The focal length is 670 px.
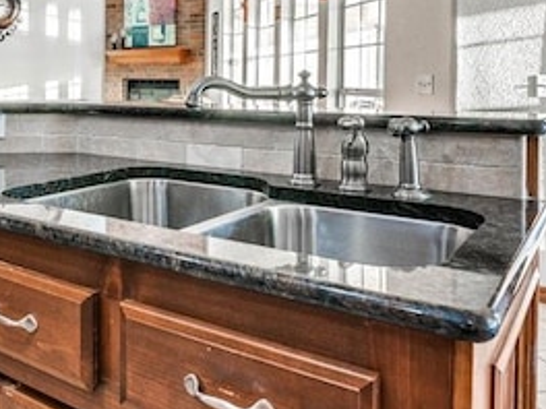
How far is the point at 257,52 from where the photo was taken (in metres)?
5.96

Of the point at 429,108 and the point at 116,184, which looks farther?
the point at 429,108

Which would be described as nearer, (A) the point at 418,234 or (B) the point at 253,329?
(B) the point at 253,329

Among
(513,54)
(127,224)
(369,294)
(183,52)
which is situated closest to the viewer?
(369,294)

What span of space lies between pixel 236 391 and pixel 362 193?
0.67 m

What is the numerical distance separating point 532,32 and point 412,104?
63cm

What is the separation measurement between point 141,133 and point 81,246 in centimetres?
96

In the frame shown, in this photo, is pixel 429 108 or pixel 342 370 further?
pixel 429 108

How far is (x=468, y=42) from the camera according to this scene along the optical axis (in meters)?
3.29

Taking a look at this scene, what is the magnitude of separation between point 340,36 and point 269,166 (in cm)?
296

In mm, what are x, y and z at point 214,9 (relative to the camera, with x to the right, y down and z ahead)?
(-622, -2083, 6939)

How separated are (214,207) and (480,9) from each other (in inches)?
84.9

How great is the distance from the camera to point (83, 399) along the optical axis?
1.04m

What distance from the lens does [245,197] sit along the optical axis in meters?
1.61

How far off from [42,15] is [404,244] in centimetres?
718

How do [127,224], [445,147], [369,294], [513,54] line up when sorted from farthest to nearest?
[513,54] > [445,147] > [127,224] > [369,294]

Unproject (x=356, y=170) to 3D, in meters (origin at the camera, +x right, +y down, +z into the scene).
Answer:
(0.17, -0.08, 1.51)

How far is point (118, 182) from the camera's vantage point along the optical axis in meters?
1.64

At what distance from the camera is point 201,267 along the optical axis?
2.88ft

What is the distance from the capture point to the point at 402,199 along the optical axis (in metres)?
1.41

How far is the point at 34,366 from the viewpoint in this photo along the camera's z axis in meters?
1.09

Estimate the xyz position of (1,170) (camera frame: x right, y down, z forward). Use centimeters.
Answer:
(-66, -8, 155)

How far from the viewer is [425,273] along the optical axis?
2.83 ft
